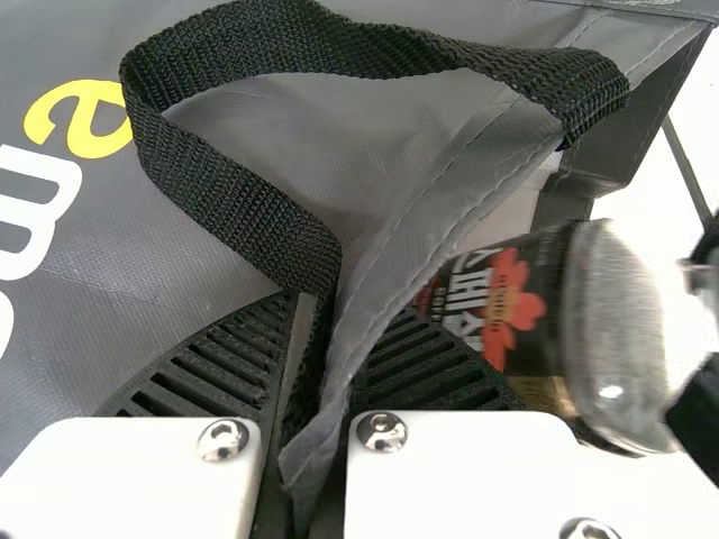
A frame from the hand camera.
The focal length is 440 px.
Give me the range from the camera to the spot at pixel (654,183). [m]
0.447

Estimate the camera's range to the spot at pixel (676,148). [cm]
47.0

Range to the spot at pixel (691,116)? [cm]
49.0

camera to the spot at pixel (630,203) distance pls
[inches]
16.9

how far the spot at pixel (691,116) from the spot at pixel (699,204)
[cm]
11.6

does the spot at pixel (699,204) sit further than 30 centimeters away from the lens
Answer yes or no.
Yes

